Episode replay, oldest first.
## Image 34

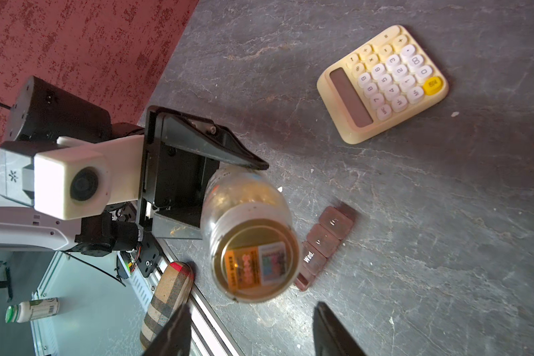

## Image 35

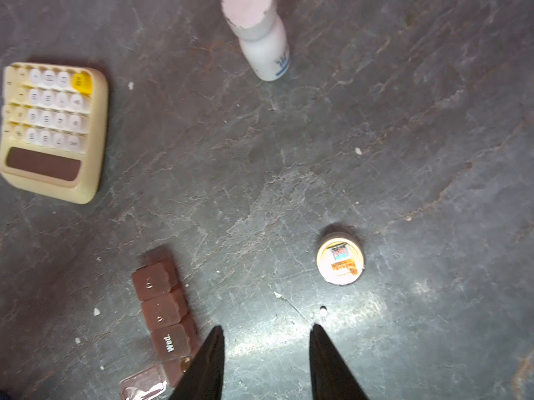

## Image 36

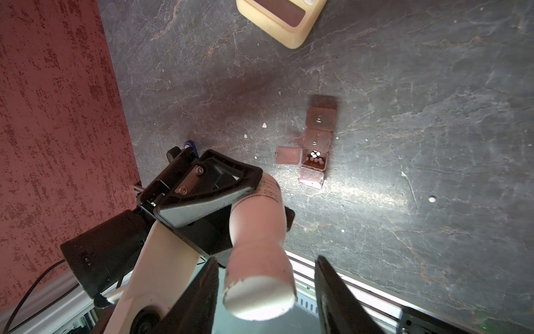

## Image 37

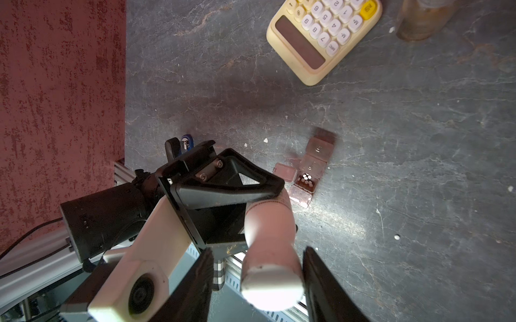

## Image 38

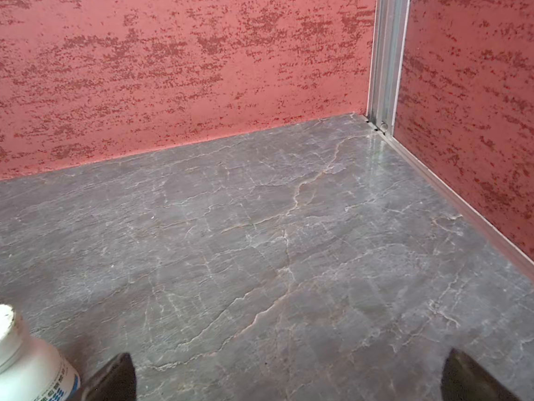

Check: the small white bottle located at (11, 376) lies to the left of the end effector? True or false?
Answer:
true
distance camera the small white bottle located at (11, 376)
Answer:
roughly 16.0 cm
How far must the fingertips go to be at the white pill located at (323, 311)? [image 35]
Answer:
roughly 13.5 cm
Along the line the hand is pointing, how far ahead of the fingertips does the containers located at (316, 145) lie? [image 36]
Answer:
roughly 19.5 cm
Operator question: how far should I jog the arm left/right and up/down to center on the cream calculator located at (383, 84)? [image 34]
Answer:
18.5 cm right, 6.8 cm up
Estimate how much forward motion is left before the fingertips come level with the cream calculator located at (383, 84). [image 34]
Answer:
roughly 26.8 cm
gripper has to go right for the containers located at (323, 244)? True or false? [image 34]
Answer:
true
